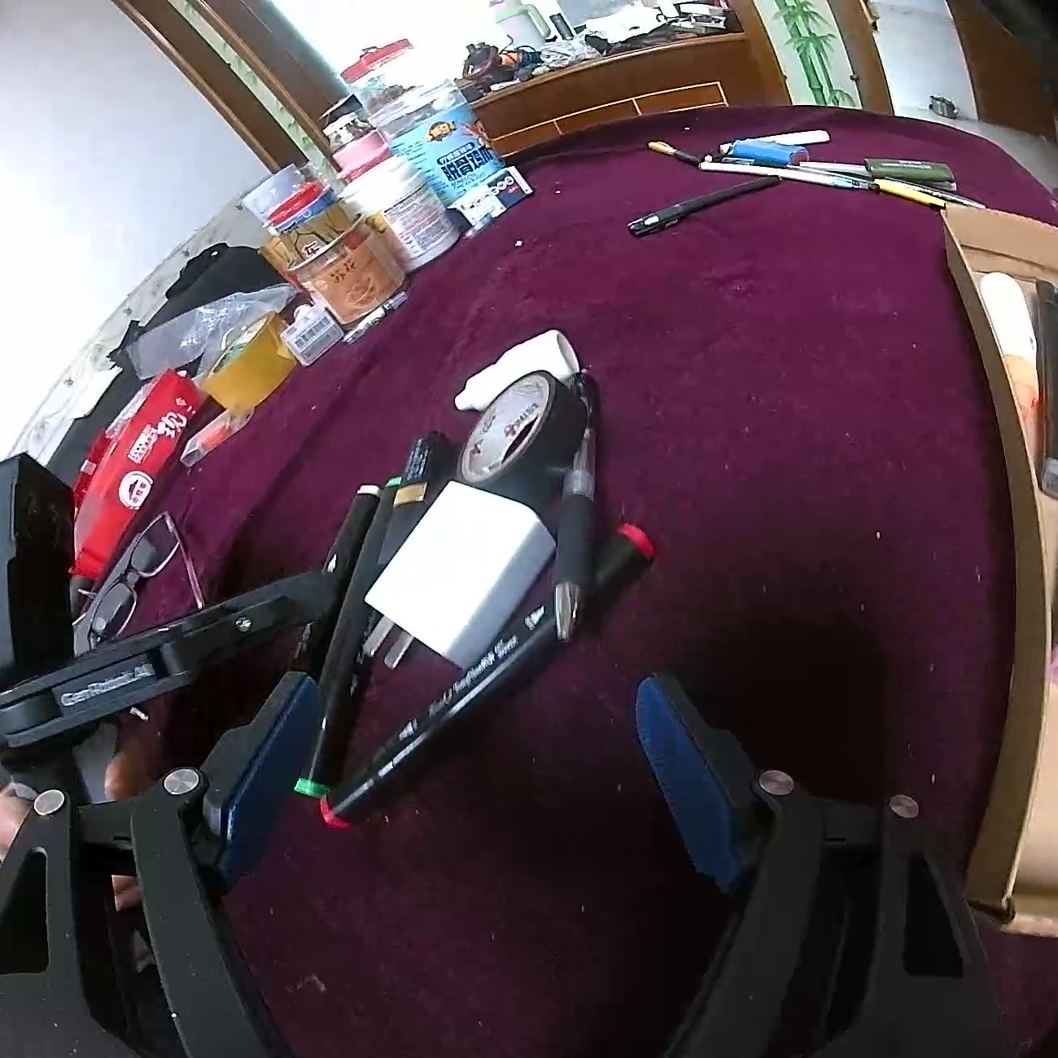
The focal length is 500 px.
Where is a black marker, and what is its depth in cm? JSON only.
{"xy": [529, 640], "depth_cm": 15.1}
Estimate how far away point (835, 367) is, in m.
0.158
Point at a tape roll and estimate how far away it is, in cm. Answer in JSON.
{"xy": [519, 449], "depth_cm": 17.8}
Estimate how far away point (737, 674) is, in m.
0.128
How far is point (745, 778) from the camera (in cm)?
7.2
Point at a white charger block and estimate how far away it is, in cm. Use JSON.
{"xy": [465, 567], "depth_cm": 16.7}
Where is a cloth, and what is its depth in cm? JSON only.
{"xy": [800, 442], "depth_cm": 15.3}
